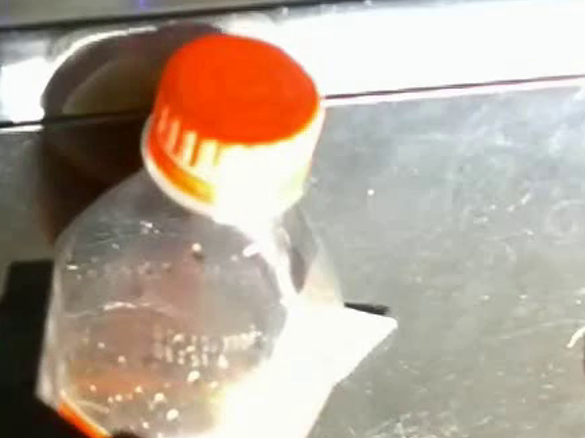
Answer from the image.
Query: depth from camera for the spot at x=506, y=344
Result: 13.4 inches
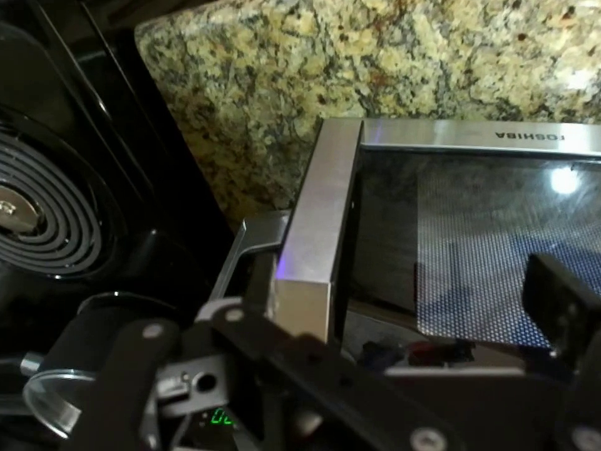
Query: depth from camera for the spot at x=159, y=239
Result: 18.5 inches
